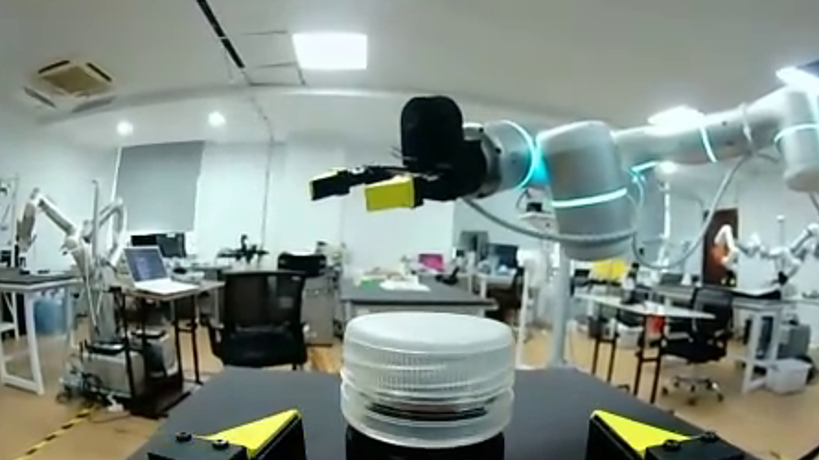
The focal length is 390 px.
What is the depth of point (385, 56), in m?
2.283
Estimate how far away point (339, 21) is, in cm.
184.1
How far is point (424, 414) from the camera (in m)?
0.068
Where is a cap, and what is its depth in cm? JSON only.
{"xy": [426, 368], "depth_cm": 6.8}
